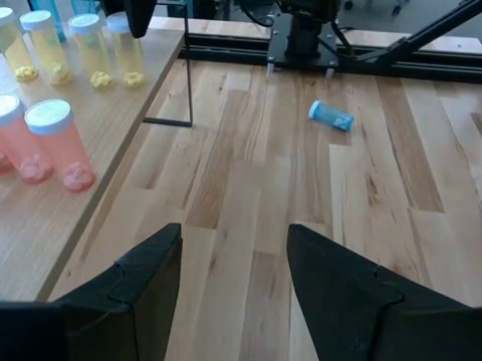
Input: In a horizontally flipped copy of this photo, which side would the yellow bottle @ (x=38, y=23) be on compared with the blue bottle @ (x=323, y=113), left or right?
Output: right
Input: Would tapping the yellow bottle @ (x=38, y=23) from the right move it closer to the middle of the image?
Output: no
